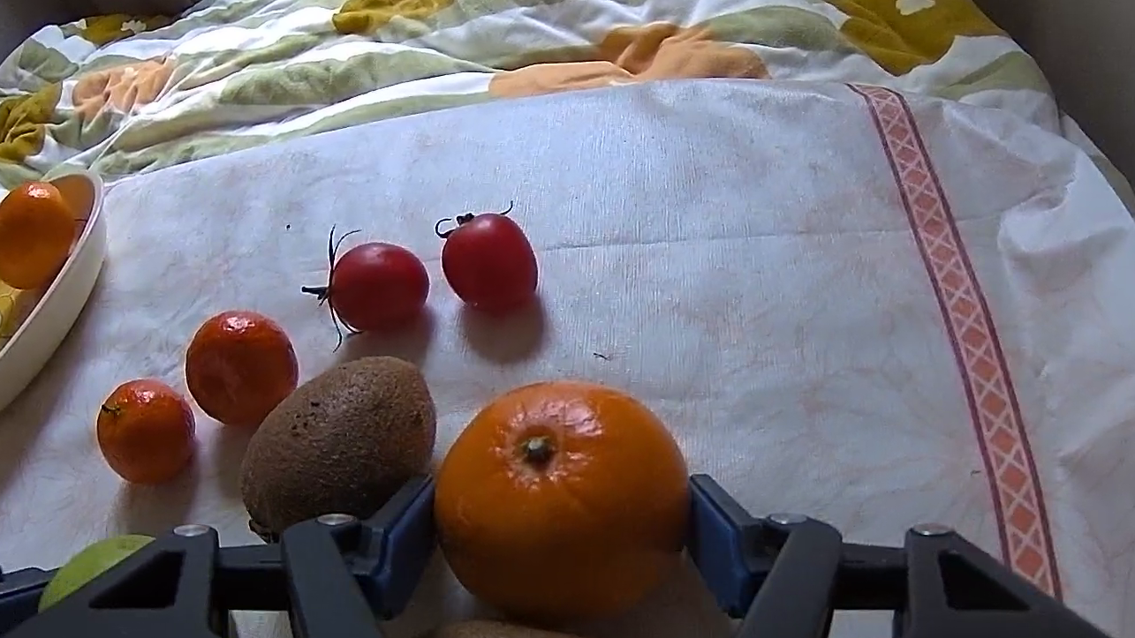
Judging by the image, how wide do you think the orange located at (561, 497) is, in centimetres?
It measures about 4.9 centimetres.
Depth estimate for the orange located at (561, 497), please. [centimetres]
The camera is 11.3 centimetres from the orange located at (561, 497).
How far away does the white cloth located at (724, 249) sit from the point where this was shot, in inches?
I'd estimate 8.7 inches.
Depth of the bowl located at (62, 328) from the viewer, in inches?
Roughly 10.0 inches from the viewpoint.
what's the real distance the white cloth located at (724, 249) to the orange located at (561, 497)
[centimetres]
It's about 13.6 centimetres.
